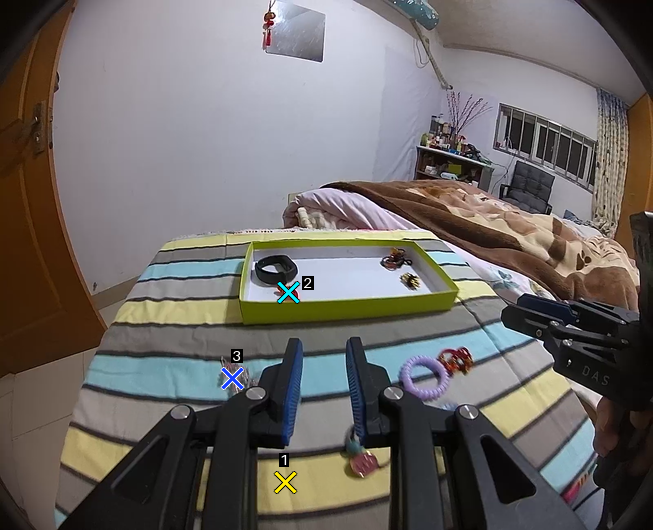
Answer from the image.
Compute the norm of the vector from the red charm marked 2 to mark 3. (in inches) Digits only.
5.4
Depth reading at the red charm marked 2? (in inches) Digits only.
12.4
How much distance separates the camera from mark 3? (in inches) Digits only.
8.3
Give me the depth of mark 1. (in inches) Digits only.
5.5
